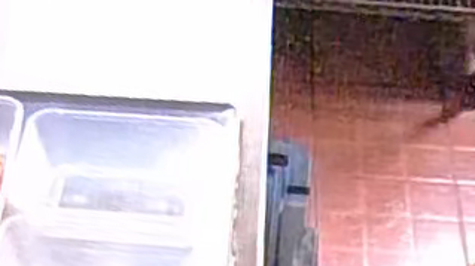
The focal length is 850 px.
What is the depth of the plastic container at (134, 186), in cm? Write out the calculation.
Endpoints: (12, 168), (233, 183)
Real size ≈ 19.7 cm
Size in the image = √((233 − 12)² + (183 − 168)²) = 222 px
Distance = focal length × real size ÷ size in the image = 850 × 19.7 ÷ 222 = 75.4 cm
